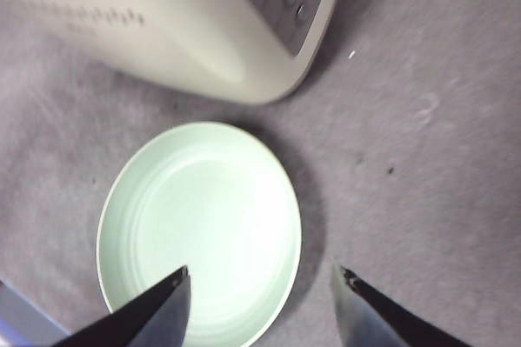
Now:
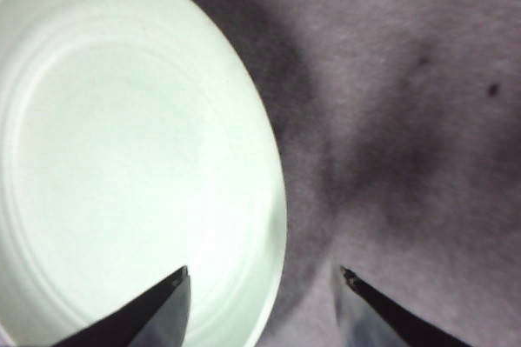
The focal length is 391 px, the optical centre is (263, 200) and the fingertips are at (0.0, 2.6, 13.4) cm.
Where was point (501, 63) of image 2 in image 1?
[392, 159]
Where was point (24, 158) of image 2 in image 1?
[145, 225]
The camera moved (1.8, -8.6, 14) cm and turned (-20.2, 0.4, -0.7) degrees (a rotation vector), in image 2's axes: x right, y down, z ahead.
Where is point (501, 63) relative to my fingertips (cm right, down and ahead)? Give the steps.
Match in image 1: (392, 159)
Lens distortion: small
With the camera's turn undone = (392, 159) rotated by (20.2, -0.4, 0.7) degrees = (404, 10)
Parallax in x = 404 - 501 = -97 px
Pixels from centre = 404 - 263 = 141 px
Depth = (focal length × move right - pixels from centre × move ahead) / parallax = (391 × 1.8 - 141 × 14) / (-97) = (703.8 - 1974) / (-97) = -1270.2 / (-97) = 13.1 cm
Right of the camera = (x - centre x) × depth / focal length = (501 - 263) × 13.1 / 391 = 8.0 cm
Down from the camera = (y - centre y) × depth / focal length = (63 - 200) × 13.1 / 391 = -4.6 cm
From the fingertips = (right, down, depth) - fingertips = (8.0, -4.6, 13.1) - (0.0, 2.6, 13.4) = (8.0, -7.2, -0.3) cm
Between the fingers? no
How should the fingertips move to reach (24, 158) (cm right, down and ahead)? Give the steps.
Match in image 1: (145, 225)
Lens distortion: small
With the camera's turn undone = (145, 225) rotated by (20.2, -0.4, 0.7) degrees = (138, 82)
Parallax in x = 138 - 24 = 114 px
Pixels from centre = 138 - 263 = -125 px
Depth = (focal length × move right - pixels from centre × move ahead) / parallax = (391 × 1.8 - (-125) × 14) / 114 = (703.8 - (-1750)) / 114 = 2453.8 / 114 = 21.5 cm
Right of the camera = (x - centre x) × depth / focal length = (24 - 263) × 21.5 / 391 = -13.1 cm
Down from the camera = (y - centre y) × depth / focal length = (158 - 200) × 21.5 / 391 = -2.3 cm
From the fingertips = (right, down, depth) - fingertips = (-13.1, -2.3, 21.5) - (0.0, 2.6, 13.4) = (-13.1, -4.9, 8.1) cm
Between the fingers? no
